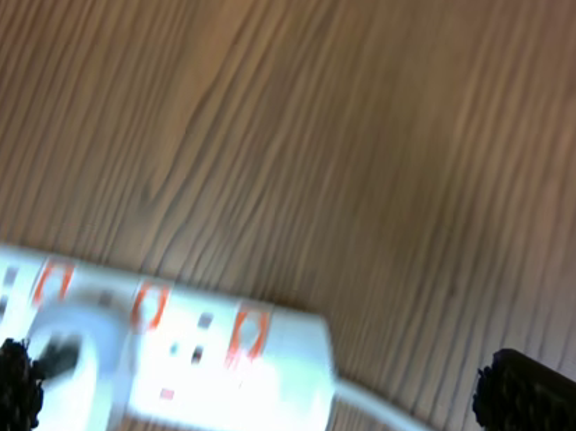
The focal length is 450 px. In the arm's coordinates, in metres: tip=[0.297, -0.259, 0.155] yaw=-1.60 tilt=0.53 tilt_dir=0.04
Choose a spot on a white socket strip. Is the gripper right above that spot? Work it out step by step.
White socket strip: at (208, 361)
Going straight down, the gripper lands at: (282, 296)
Gap right in the picture ≈ -0.037 m
Gap up in the picture ≈ -0.031 m
Picture right, in the arm's axes = (cos(yaw), sin(yaw)) = (cos(-1.60), sin(-1.60)) = (-0.029, -1.000)
Picture up, in the arm's axes = (-sin(yaw), cos(yaw)) = (1.000, -0.029)
Move = gap right · picture right + gap up · picture up = -0.037 · (-0.029, -1.000) + (-0.031) · (1.000, -0.029) = (-0.030, 0.038) m
New position = tip + move = (0.297, -0.259) + (-0.030, 0.038) = (0.267, -0.221) m
Distance to move = √((-0.030)² + 0.038²) = 0.048 m
Lined up (within 0.02 m)? 0.048 ≥ 0.02, so no
